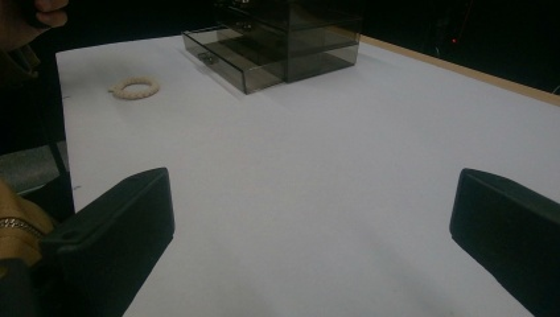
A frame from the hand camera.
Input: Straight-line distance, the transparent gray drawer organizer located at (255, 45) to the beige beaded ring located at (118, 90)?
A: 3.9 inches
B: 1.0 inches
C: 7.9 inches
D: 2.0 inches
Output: C: 7.9 inches
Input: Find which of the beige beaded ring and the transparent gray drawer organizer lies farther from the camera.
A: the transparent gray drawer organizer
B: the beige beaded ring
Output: A: the transparent gray drawer organizer
